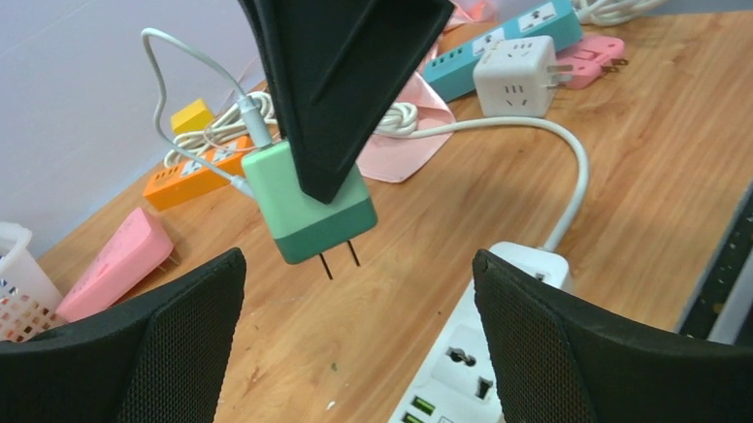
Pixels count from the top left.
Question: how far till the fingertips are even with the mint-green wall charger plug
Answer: Approx. 1.2 cm.

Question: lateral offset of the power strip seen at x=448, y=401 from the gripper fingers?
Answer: 4.6 cm to the right.

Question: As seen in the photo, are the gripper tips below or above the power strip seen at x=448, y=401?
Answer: Above.

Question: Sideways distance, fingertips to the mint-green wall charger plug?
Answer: 1.8 cm to the left.

